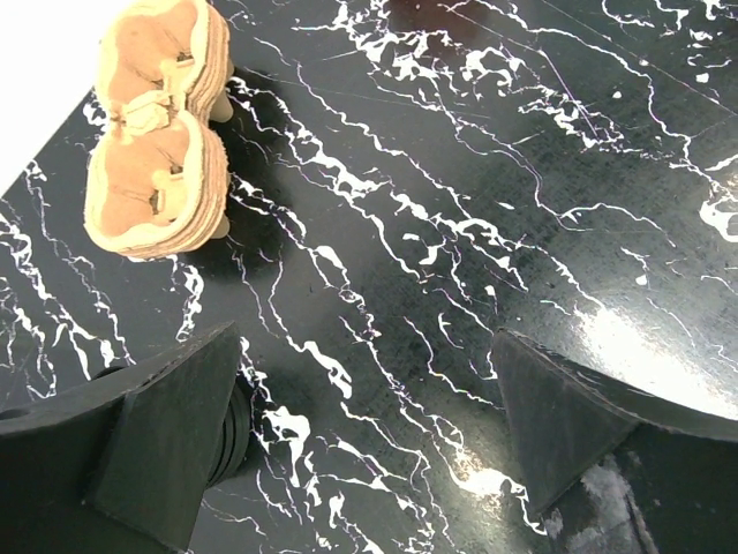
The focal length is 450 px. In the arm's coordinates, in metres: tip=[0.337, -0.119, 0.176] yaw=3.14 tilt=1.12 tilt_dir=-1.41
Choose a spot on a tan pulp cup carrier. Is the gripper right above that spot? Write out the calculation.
Tan pulp cup carrier: pixel (157, 173)
Where the gripper would land: (446, 364)
Error right in the image ~ -0.232 m
Error up in the image ~ 0.157 m
Image right, in the arm's axes = (cos(yaw), sin(yaw)) = (cos(3.14), sin(3.14)) = (-1.000, 0.002)
Image up, in the arm's axes = (-sin(yaw), cos(yaw)) = (-0.002, -1.000)
Move = error right * image right + error up * image up = -0.232 * (-1.000, 0.002) + 0.157 * (-0.002, -1.000) = (0.232, -0.157) m
Target = tip + move = (0.337, -0.119) + (0.232, -0.157) = (0.569, -0.276) m
Distance to move = sqrt(0.232**2 + (-0.157)**2) = 0.280 m
Lined up (within 0.02 m)? 0.280 >= 0.02, so no
